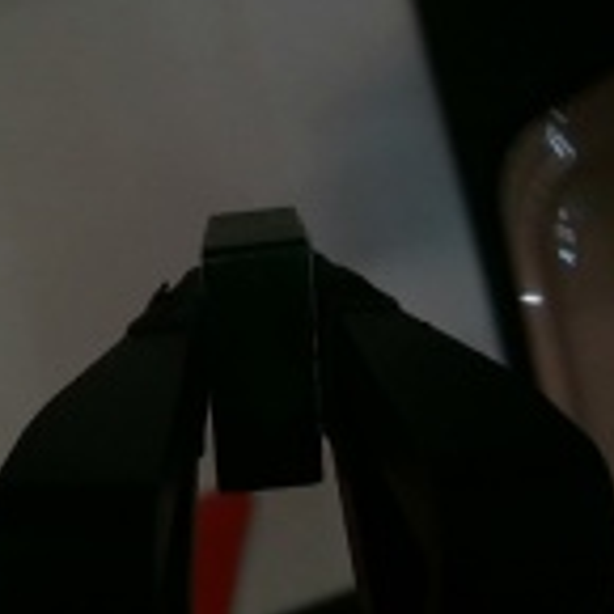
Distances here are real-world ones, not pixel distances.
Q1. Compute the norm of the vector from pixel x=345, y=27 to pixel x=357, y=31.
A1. 0.4 cm.

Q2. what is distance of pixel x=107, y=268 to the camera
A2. 20.0 cm.

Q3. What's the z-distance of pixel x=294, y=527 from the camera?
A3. 21.9 cm.

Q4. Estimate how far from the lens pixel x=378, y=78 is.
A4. 18.9 cm.

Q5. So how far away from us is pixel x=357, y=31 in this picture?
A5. 18.6 cm.

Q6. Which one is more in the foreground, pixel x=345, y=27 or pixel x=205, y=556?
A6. Pixel x=345, y=27.

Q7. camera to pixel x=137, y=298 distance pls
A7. 20.2 cm.

